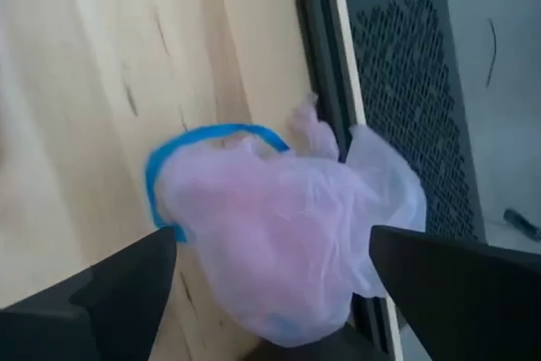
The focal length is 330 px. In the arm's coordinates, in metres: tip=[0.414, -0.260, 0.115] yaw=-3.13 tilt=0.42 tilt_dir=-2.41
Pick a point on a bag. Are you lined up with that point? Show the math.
Bag: pixel (275, 214)
Going straight down, the gripper lands at: (214, 202)
Error right in the image: about 0.033 m
Error up in the image: about -0.006 m
Image right, in the arm's axes = (cos(yaw), sin(yaw)) = (cos(-3.13), sin(-3.13)) = (-1.000, -0.012)
Image up, in the arm's axes = (-sin(yaw), cos(yaw)) = (0.012, -1.000)
Move = error right * image right + error up * image up = 0.033 * (-1.000, -0.012) + (-0.006) * (0.012, -1.000) = (-0.033, 0.006) m
New position = tip + move = (0.414, -0.260) + (-0.033, 0.006) = (0.381, -0.254) m
Distance to move = sqrt((-0.033)^2 + 0.006^2) = 0.034 m
Lined up (within 0.02 m)? 0.034 >= 0.02, so no
